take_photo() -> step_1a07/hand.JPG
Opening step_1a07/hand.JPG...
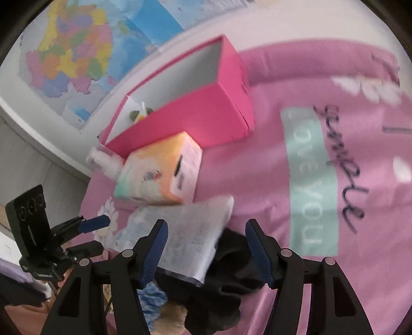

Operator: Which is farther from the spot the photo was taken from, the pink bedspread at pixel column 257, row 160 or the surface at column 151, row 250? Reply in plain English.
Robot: The pink bedspread at pixel column 257, row 160 is further.
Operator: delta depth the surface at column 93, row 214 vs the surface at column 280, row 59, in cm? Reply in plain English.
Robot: About 15.8 centimetres further away.
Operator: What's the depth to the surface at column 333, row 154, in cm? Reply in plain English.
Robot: Somewhere near 12.4 centimetres.
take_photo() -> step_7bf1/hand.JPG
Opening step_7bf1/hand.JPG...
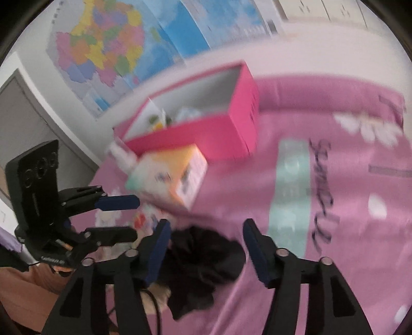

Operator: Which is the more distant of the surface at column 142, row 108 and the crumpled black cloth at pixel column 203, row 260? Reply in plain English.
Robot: Looks like the surface at column 142, row 108.
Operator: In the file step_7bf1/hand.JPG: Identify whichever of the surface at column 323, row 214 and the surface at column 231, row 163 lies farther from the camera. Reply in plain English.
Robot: I think the surface at column 231, row 163.
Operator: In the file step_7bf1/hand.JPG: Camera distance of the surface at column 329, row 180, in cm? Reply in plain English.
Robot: It's 15.4 centimetres away.
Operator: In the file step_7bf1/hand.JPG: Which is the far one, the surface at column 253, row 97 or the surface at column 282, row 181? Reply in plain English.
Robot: It would be the surface at column 253, row 97.
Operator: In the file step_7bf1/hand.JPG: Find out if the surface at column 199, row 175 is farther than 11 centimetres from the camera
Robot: yes
